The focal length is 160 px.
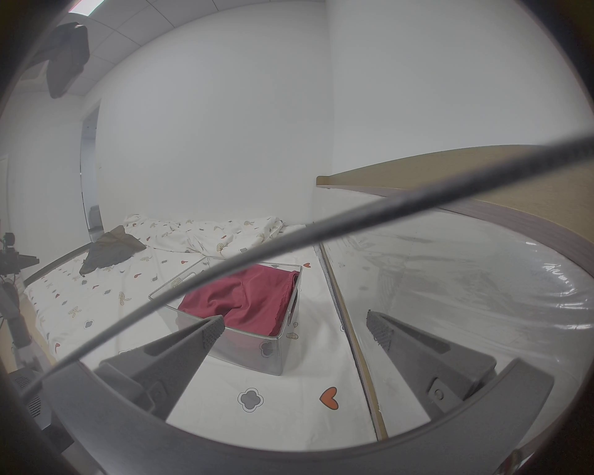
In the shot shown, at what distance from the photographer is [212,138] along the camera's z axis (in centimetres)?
113.6

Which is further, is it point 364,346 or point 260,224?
point 260,224

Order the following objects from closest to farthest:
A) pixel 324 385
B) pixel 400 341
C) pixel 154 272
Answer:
pixel 400 341 < pixel 324 385 < pixel 154 272

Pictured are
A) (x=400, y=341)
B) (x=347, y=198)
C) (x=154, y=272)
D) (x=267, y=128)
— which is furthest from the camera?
(x=267, y=128)

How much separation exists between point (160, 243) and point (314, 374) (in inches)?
46.94

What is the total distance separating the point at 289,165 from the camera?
1254mm

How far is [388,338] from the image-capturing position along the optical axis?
0.224ft

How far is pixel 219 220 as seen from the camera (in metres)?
1.355

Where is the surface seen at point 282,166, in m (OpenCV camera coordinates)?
(-0.117, -0.586, 1.254)

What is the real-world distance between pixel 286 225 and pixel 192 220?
0.902 meters

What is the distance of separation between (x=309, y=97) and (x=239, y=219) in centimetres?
119.5

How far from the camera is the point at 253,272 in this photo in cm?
40.8

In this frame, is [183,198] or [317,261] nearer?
[317,261]

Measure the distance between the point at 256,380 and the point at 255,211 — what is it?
1236 mm

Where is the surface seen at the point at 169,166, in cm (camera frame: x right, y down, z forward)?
(-119.3, -67.2, 118.5)

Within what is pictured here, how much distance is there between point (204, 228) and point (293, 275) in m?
1.071

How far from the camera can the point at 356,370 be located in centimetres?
26.4

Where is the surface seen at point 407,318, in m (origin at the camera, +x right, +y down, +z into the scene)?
(0.128, 0.093, 0.150)

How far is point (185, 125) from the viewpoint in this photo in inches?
42.01

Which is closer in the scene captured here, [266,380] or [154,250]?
[266,380]

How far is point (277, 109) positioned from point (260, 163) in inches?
19.22

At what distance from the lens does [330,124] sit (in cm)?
115.5

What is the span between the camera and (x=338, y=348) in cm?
32.0
